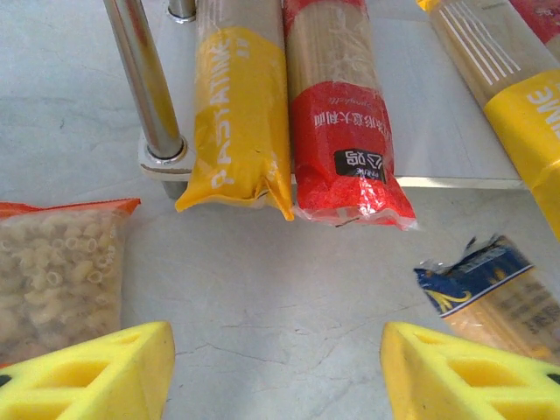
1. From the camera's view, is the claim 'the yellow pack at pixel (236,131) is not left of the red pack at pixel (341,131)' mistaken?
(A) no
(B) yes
B
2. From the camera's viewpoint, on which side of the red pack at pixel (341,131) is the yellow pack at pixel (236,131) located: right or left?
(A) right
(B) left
B
